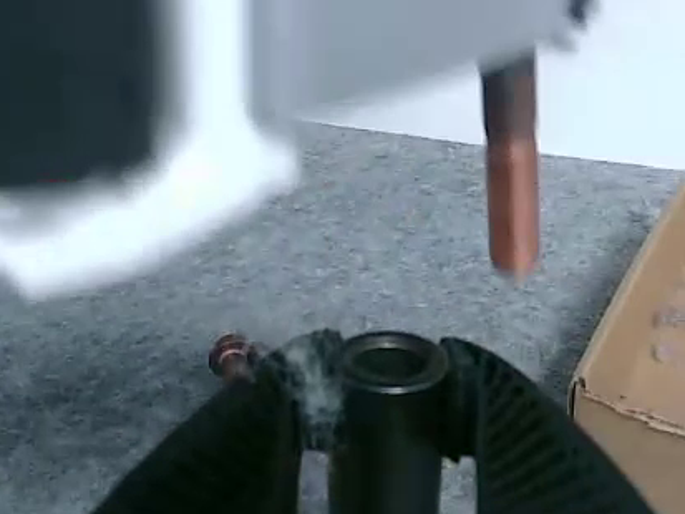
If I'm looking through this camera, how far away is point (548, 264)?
38.2 centimetres
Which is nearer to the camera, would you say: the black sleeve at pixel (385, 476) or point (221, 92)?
Point (221, 92)
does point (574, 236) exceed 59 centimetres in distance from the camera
No
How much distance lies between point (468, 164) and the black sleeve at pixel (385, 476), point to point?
39.7 centimetres
